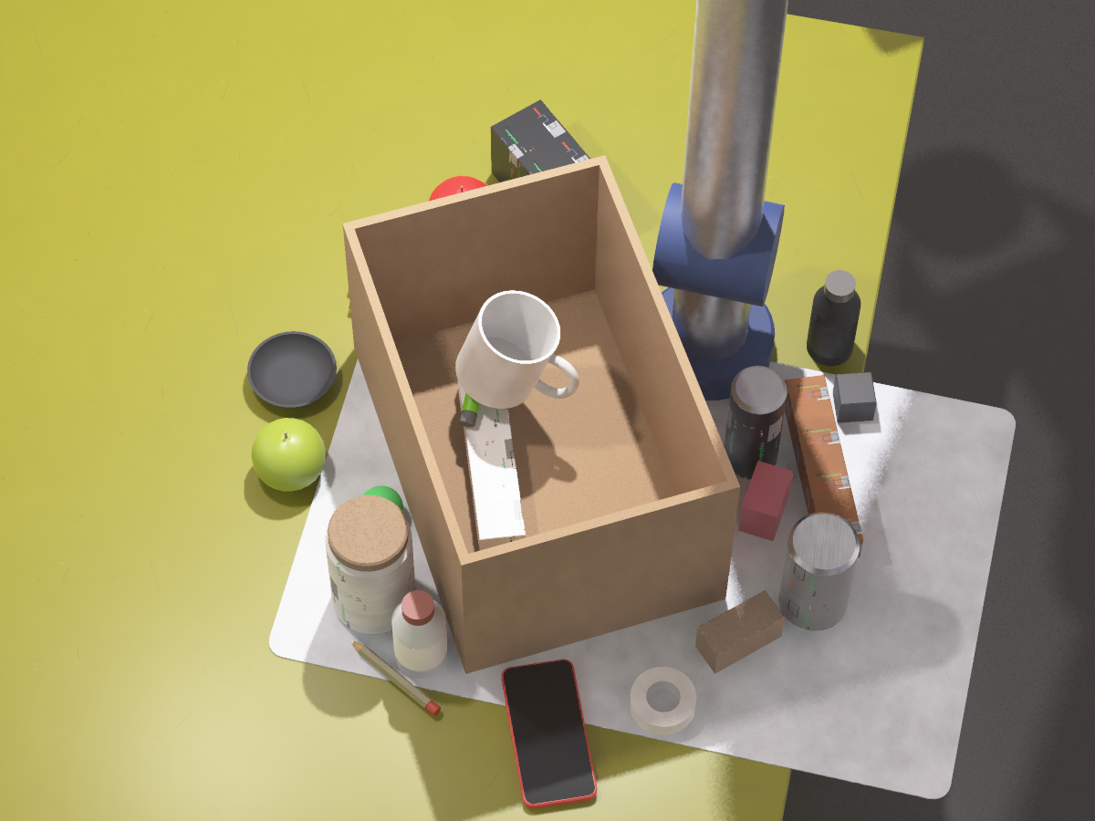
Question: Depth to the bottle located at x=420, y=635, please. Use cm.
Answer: Somewhere near 272 cm.

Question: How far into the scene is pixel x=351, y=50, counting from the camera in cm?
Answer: Somewhere near 316 cm.

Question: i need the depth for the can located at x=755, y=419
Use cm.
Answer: 279 cm.

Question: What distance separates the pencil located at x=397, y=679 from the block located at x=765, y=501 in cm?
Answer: I'd say 39 cm.

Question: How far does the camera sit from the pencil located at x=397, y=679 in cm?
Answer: It's about 277 cm away.

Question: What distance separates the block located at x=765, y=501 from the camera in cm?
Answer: Its depth is about 283 cm.

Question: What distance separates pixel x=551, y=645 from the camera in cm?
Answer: I'd say 279 cm.

